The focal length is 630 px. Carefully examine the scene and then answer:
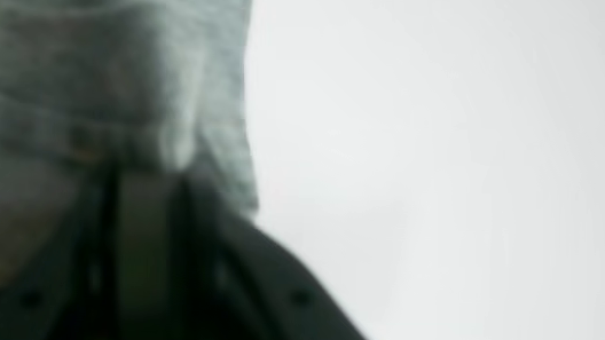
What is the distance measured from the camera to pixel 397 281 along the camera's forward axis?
217mm

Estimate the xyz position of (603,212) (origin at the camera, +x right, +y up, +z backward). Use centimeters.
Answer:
(11.5, -1.8, -27.8)

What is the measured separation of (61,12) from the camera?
0.126m

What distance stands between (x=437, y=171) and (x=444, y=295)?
0.143ft

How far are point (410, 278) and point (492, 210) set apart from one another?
46 millimetres

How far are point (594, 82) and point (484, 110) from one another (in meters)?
0.063

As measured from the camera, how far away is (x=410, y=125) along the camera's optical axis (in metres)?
0.234

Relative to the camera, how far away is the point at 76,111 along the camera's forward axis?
122mm

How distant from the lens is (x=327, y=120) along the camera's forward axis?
0.216m

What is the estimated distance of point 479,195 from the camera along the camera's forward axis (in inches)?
9.63

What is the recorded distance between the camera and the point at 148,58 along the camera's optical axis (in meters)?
0.121

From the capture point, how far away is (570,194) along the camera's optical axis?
270 mm

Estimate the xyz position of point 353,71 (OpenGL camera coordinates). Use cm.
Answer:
(1.5, 3.3, -22.6)

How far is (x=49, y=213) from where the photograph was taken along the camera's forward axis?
0.397 ft

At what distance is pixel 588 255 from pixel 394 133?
0.098 m

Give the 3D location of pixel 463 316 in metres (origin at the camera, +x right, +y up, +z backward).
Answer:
(0.054, -0.051, -0.229)
